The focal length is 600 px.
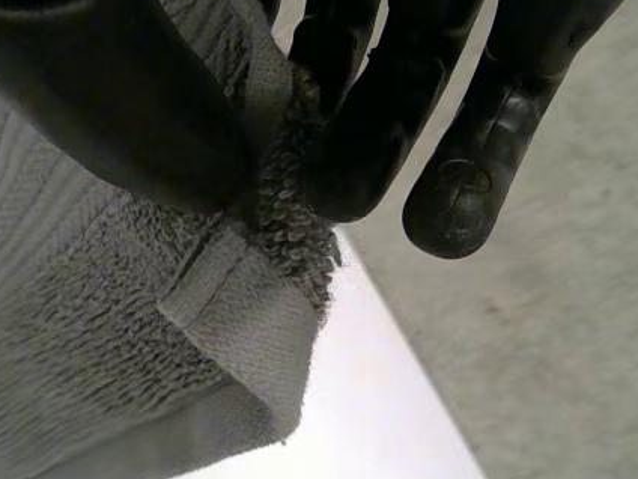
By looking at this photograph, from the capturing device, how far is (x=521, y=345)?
66.2 cm

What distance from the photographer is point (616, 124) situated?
59.8cm

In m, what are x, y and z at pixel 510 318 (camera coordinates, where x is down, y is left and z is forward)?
(0.086, -0.207, 0.663)

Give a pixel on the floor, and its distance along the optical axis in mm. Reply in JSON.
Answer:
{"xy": [632, 402], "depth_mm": 624}

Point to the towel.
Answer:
(91, 341)

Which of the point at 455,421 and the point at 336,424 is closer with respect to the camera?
the point at 336,424

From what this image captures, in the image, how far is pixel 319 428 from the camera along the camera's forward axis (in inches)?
18.93

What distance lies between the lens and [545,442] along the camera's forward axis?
2.182ft

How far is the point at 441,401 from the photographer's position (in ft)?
2.318

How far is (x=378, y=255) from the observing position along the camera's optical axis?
2.354 feet

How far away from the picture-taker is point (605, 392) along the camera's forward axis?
2.077 ft

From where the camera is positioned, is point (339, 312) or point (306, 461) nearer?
point (306, 461)

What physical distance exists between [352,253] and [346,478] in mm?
301

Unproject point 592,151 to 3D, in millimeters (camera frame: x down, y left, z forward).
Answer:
(-86, -267, 610)

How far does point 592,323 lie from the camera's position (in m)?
0.630

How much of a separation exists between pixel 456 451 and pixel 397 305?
0.576 feet

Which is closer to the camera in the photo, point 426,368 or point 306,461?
point 306,461

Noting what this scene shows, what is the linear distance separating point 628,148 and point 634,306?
0.155 meters

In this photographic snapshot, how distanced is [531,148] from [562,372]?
23.9cm
